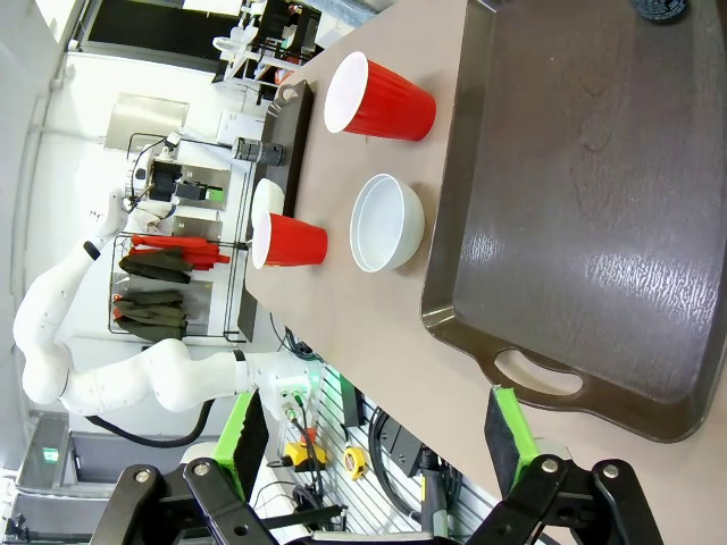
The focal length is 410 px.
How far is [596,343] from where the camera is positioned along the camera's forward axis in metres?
0.269

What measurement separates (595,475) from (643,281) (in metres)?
0.209

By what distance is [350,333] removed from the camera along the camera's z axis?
591 mm

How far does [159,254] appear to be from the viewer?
390.6cm

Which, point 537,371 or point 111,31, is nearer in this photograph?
point 537,371

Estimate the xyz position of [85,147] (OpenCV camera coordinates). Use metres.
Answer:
(-2.926, -1.411, 3.465)

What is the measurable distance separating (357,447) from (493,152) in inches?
26.23

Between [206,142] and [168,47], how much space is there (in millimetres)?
1265

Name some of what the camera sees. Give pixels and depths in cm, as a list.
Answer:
- pale grey bowl [386,221]: 51.7 cm

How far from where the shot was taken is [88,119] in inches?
134.84

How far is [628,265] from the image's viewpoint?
0.249 metres

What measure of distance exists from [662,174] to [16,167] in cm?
448.1

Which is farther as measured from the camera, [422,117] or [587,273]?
[422,117]

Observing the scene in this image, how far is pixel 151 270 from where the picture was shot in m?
3.856

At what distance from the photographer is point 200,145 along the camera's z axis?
4.029m

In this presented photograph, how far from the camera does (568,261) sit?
295mm

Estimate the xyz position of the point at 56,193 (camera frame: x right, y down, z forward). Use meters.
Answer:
(-3.229, -0.920, 3.390)

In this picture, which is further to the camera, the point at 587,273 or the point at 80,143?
the point at 80,143
